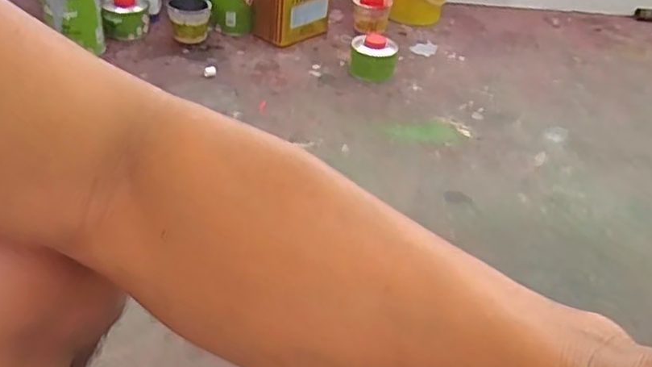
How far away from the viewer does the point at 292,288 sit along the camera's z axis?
218 mm

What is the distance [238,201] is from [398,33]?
4.425 feet

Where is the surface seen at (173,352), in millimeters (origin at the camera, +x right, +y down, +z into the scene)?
(-178, 197, 707)

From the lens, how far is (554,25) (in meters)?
1.641

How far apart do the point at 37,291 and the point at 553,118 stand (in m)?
1.145

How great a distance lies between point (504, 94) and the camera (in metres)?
1.326

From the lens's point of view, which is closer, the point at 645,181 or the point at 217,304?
the point at 217,304

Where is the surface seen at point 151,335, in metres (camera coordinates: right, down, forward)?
(-0.207, 0.182, 0.721)

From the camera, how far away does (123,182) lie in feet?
0.823

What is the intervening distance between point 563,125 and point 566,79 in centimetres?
21.4

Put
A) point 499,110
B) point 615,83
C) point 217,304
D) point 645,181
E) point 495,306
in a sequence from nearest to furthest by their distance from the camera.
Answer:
point 495,306, point 217,304, point 645,181, point 499,110, point 615,83

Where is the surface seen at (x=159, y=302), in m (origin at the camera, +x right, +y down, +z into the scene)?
(-0.069, 0.049, 0.252)

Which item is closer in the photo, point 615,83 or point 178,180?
point 178,180

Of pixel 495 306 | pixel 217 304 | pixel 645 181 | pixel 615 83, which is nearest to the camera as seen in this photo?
pixel 495 306

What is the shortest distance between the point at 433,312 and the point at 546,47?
1432 millimetres

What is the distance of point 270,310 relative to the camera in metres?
0.221

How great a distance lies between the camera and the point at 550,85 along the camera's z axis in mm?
1371

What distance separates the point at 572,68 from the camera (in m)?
1.420

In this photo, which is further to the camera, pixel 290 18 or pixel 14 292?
pixel 290 18

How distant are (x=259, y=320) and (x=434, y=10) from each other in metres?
1.418

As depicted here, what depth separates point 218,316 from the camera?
23.4 cm

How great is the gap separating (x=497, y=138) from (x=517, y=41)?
439mm

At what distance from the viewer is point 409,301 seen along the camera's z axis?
20.9 centimetres
